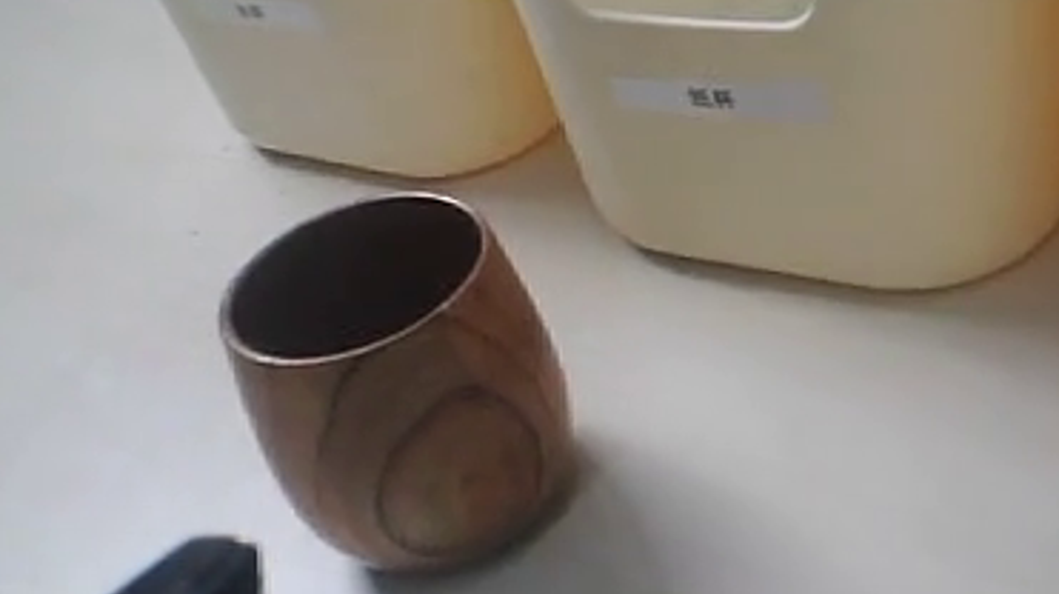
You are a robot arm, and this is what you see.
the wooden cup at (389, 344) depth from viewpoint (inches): 12
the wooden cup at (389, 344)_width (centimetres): 7
